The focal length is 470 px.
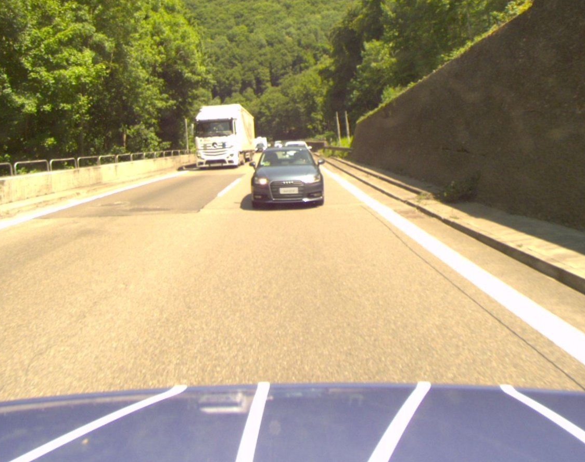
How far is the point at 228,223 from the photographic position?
9.88 metres

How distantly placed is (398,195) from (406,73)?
59048mm

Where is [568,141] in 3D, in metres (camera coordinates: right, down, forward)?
(4.03, -1.35, 7.09)

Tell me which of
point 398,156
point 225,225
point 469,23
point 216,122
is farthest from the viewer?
point 469,23

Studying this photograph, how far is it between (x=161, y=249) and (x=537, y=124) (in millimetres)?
6581

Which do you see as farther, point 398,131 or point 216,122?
point 216,122

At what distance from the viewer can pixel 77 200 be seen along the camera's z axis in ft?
49.6

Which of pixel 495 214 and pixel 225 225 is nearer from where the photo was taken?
pixel 495 214

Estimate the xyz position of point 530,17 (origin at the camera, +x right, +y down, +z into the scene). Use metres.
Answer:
(4.65, -4.19, 8.98)

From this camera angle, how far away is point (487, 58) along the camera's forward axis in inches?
419

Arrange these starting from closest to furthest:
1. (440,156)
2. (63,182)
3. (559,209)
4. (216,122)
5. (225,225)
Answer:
(559,209)
(225,225)
(440,156)
(63,182)
(216,122)

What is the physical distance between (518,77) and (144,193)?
12.2 m

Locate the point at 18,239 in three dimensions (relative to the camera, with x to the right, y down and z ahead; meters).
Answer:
(-5.23, 0.14, 8.88)

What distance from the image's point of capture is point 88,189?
56.6 ft

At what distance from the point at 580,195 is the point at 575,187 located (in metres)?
0.15

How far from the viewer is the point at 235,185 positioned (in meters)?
18.0

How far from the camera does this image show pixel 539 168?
7.77 metres

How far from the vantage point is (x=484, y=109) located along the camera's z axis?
33.8ft

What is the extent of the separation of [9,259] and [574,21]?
972 centimetres

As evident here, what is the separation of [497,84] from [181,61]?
3789 cm

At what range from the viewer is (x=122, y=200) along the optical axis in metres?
14.4

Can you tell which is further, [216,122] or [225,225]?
[216,122]

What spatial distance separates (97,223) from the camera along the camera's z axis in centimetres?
1031
